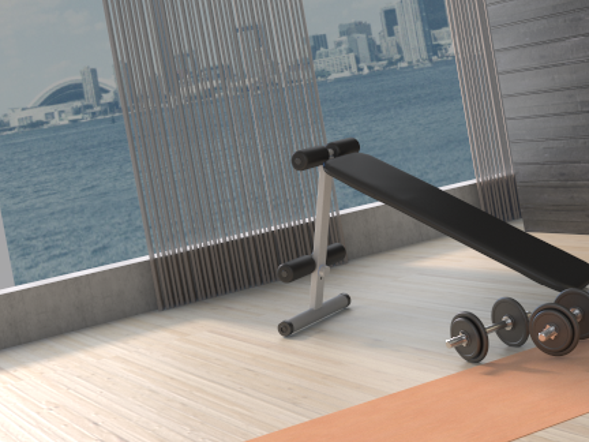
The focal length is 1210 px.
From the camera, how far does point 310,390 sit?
13.3 feet

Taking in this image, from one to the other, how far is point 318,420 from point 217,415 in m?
0.44

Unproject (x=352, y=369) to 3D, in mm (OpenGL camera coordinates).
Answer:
(204, -513, -4253)

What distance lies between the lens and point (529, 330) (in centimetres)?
391

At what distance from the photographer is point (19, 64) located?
3621 centimetres

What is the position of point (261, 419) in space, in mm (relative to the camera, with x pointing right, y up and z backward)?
(-102, -615, -3829)

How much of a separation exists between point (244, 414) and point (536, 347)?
1.00 meters

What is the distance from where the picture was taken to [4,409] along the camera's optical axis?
4.64 m

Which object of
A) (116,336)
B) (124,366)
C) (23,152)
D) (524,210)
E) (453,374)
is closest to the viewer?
(453,374)

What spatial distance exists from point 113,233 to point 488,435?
1336 inches

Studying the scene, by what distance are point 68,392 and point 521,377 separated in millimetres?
1864

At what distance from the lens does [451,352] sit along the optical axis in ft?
13.8

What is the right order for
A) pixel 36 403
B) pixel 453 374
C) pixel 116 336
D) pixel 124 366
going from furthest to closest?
pixel 116 336, pixel 124 366, pixel 36 403, pixel 453 374

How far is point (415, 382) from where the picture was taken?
3.92m

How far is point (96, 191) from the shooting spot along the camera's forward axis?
36.5m

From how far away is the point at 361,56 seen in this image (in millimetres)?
35458

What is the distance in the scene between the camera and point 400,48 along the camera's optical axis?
116 feet

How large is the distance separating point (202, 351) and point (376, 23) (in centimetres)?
3107

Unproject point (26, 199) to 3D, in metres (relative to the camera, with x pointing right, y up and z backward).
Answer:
(-7.99, 0.66, -36.70)

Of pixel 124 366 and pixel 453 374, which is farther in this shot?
pixel 124 366

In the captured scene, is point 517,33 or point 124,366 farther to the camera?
point 517,33

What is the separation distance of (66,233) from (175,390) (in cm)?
3294

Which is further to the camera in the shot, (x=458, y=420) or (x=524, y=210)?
(x=524, y=210)
